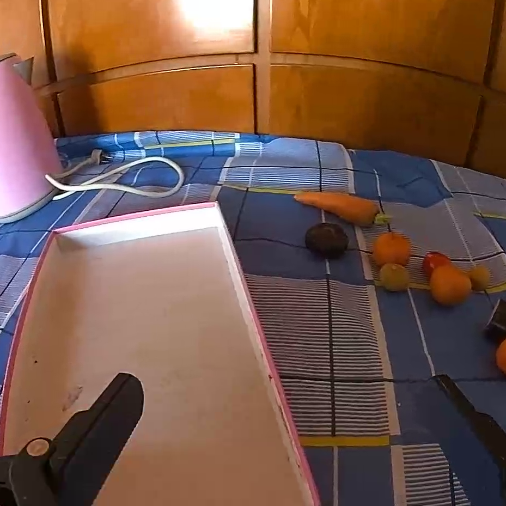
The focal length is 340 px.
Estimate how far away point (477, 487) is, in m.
0.061
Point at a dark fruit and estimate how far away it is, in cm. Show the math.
Position in the image: (327, 240)
Edges: (304, 240), (349, 240)
Size in the image = 349 - 304 = 45 px
True size ≈ 4.4 cm
Depth = focal length * true size / size in the image = 340 * 4.4 / 45 = 33.2 cm
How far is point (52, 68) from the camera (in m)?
0.404
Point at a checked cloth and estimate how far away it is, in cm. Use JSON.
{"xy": [339, 311], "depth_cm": 27.3}
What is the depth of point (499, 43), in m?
0.367
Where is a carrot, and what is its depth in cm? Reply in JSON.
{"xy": [339, 206], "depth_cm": 37.4}
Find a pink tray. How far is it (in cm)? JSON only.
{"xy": [29, 311], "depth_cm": 21.9}
